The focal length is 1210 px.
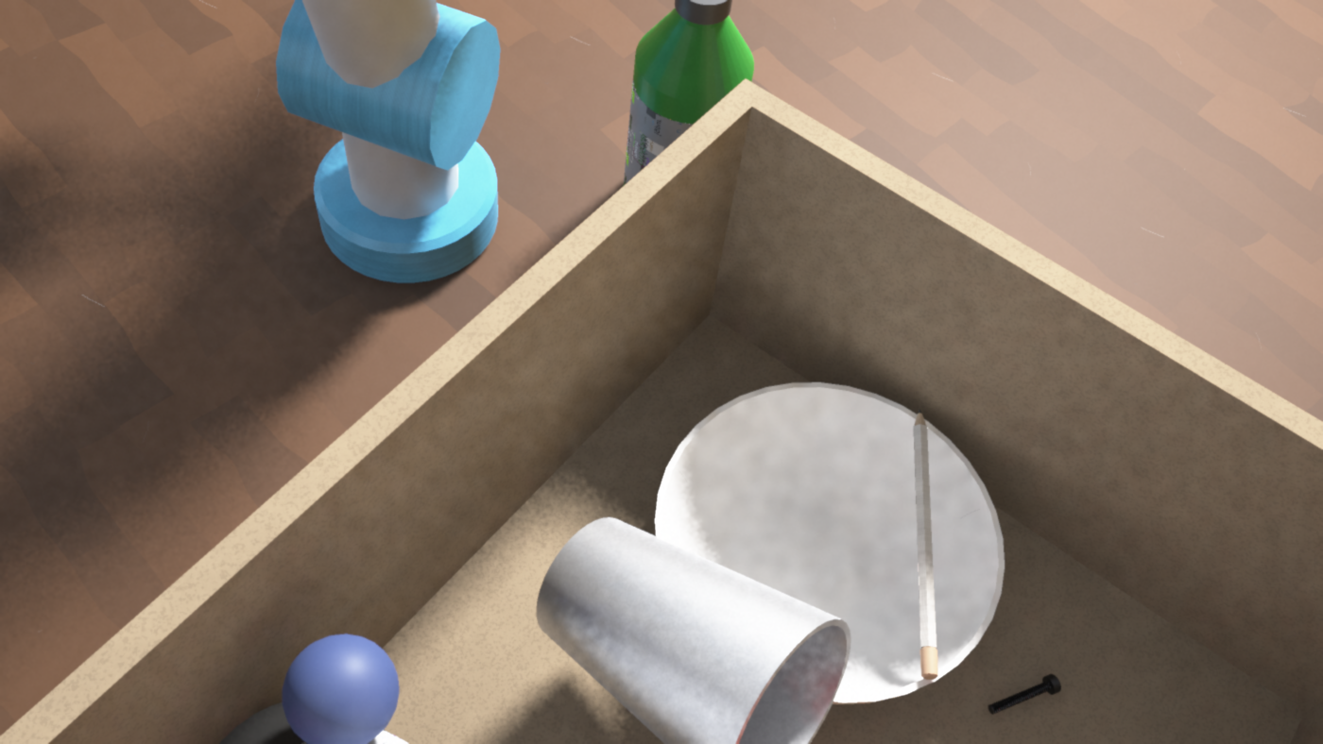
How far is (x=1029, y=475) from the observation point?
623 mm

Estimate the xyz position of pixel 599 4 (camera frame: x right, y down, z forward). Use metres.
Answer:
(-0.044, -0.262, 0.862)

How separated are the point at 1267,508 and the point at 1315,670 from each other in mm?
108

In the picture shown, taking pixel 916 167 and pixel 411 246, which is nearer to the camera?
pixel 411 246

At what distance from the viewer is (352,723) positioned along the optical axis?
44.0 centimetres

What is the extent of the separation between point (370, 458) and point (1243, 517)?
384 millimetres

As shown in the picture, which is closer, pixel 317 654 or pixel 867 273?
pixel 317 654

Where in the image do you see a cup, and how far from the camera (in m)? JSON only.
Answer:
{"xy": [692, 640], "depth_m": 0.475}

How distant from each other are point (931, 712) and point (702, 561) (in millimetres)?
162

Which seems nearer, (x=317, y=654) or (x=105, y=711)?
(x=105, y=711)

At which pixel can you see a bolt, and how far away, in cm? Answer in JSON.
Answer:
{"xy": [1024, 695], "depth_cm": 59.3}

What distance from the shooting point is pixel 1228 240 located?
2.585ft

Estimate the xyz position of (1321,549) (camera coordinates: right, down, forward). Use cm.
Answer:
(28.8, 7.7, 52.9)

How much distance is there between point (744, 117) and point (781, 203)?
53mm

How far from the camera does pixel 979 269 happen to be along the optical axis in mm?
550

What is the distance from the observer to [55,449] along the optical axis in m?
0.631

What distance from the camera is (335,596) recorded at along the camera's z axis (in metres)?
0.504

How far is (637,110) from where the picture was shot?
0.683m

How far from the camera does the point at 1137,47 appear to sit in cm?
88.7
